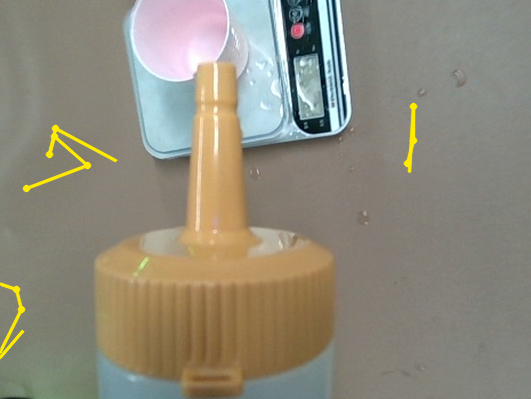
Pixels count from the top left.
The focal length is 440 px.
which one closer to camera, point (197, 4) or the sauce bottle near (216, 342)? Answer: sauce bottle near (216, 342)
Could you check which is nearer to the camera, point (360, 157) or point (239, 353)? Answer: point (239, 353)
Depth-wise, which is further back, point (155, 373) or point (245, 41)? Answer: point (245, 41)
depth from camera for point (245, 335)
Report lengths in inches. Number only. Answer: 2.9
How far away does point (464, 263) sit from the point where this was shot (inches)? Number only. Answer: 15.6
